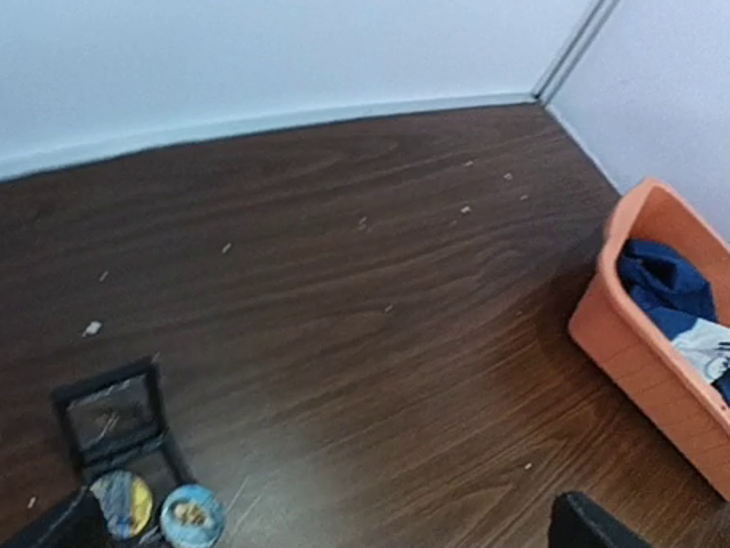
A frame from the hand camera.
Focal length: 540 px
[INFO] more distant: the orange plastic tub at (x=662, y=379) or the bluish brooch at (x=190, y=516): the orange plastic tub
[INFO] farthest of the black hinged box at (x=111, y=411) and the clothing at (x=668, y=286): the clothing
[INFO] the point at (x=390, y=136)-the point at (x=162, y=406) closer to camera: the point at (x=162, y=406)
[INFO] camera-to-point at (x=114, y=393) distance: 0.302 meters
[INFO] the point at (x=729, y=301) depth (from camera): 0.611 meters
[INFO] the orange plastic tub at (x=662, y=379) to the clothing at (x=668, y=286) straight line: 0.172 meters
[INFO] Euclidean the black hinged box at (x=111, y=411)–the bluish brooch at (x=190, y=516): 0.086 meters
[INFO] the point at (x=612, y=221) range from camera: 0.510 meters
